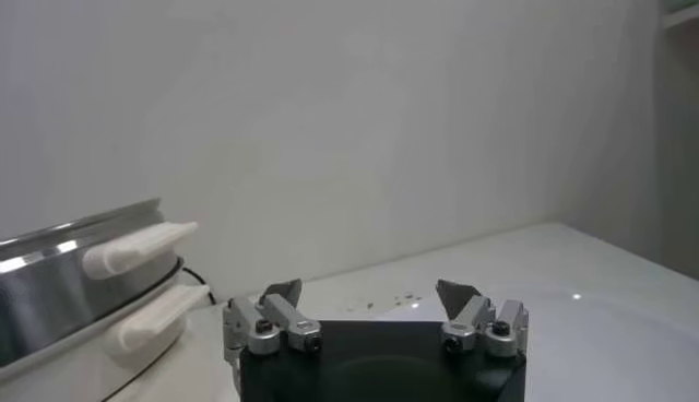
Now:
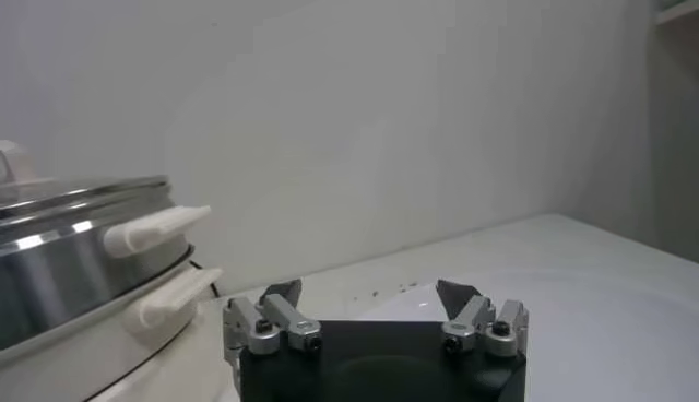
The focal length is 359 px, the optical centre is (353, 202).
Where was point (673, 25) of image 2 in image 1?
[681, 29]
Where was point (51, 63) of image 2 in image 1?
[50, 71]
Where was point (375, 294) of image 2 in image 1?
[370, 306]
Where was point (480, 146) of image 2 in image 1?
[479, 154]
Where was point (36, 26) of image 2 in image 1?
[35, 34]
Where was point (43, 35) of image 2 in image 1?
[41, 43]
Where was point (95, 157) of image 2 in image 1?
[93, 164]
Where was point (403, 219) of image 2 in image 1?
[401, 227]
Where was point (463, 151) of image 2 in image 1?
[463, 158]
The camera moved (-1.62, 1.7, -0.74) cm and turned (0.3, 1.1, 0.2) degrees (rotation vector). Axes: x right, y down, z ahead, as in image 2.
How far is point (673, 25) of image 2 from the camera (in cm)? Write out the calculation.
Match in image 1: (681, 29)
Lens distortion: small
Corrected for the turn = (681, 29) rotated by (-0.3, -1.1, -0.2) degrees = (667, 33)
Disparity in y = 33 - 25 = 8 px, too small to triangulate
Estimated depth ≈ 57.5 cm
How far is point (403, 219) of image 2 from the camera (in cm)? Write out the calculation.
Match in image 1: (401, 227)
Lens distortion: small
Corrected for the turn = (401, 227) rotated by (-0.3, -1.1, -0.2) degrees = (394, 229)
Disparity in y = 229 - 219 = 10 px
Pixels from centre = 229 - 202 = 27 px
Depth = (focal length * move down - pixels from centre * move ahead) / disparity = (359 * 1.7 - 27 * (-0.74)) / 10 = (610.3 - (-19.98)) / 10 = 630.28 / 10 = 63.0 cm
